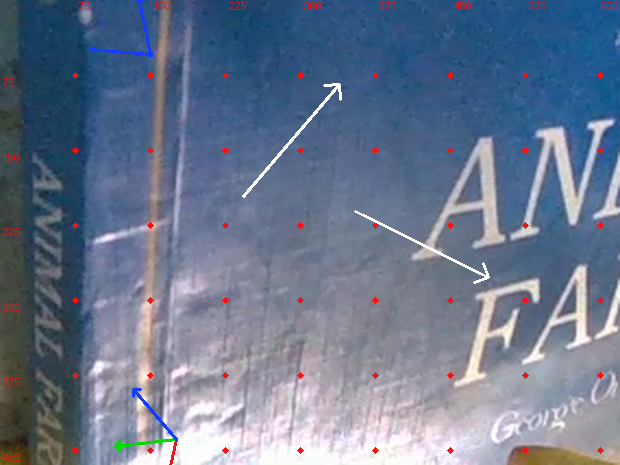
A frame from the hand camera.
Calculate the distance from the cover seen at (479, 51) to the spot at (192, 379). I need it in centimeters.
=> 4 centimetres.
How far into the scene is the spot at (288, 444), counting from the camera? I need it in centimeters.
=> 9 centimetres.
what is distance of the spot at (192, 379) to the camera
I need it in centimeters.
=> 8 centimetres.
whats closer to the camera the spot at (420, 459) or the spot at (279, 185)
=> The spot at (279, 185).
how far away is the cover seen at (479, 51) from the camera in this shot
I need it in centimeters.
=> 8 centimetres.
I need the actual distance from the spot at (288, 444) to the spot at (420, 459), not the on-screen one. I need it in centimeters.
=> 2 centimetres.
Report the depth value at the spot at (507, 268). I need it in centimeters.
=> 10 centimetres.
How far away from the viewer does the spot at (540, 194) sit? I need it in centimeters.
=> 9 centimetres.
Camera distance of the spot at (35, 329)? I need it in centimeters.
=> 7 centimetres.
